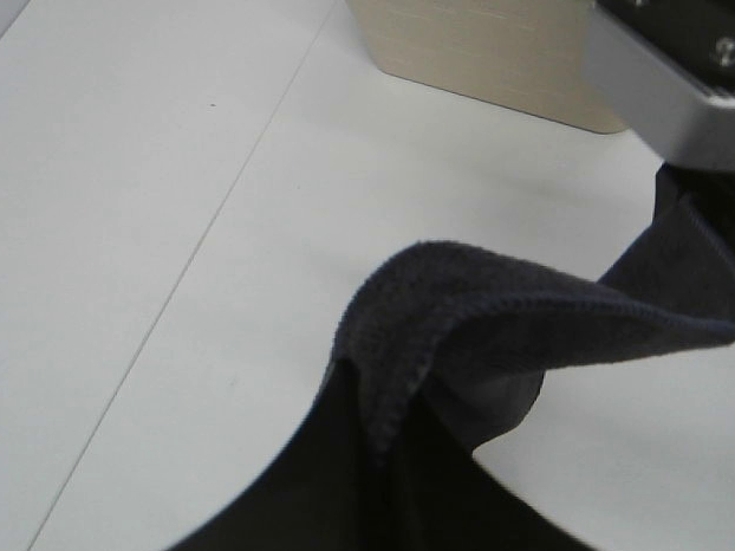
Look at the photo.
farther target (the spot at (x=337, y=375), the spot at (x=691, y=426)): the spot at (x=691, y=426)
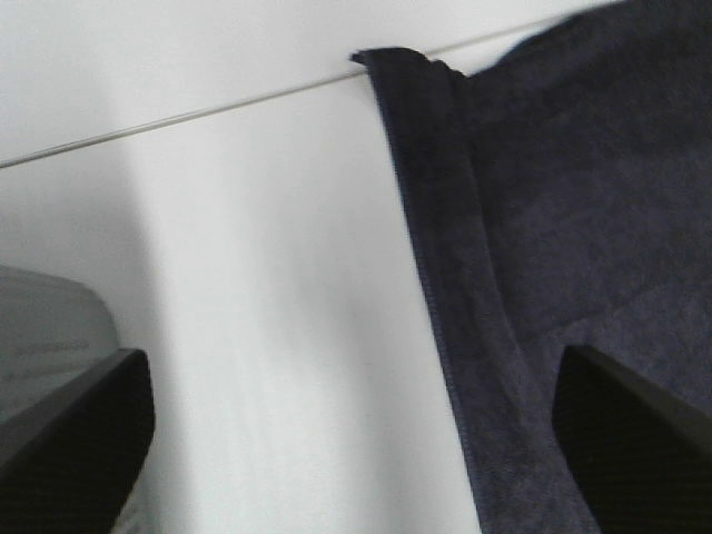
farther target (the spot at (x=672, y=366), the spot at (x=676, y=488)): the spot at (x=672, y=366)
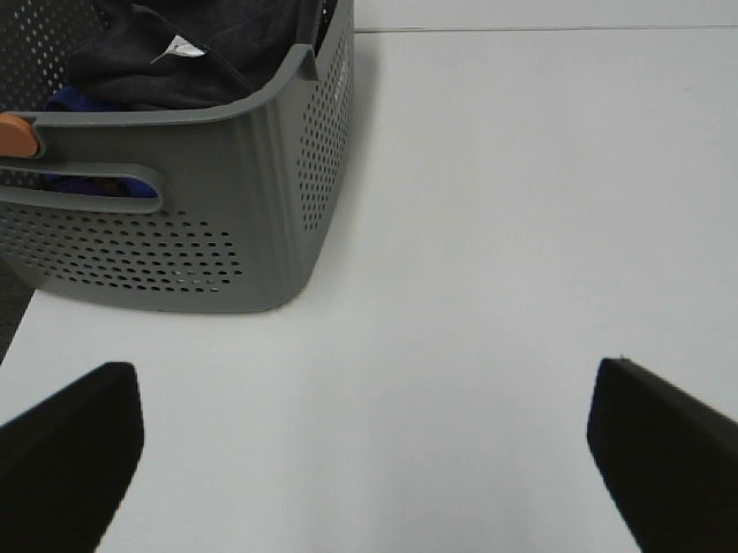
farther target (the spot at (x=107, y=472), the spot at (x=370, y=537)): the spot at (x=370, y=537)
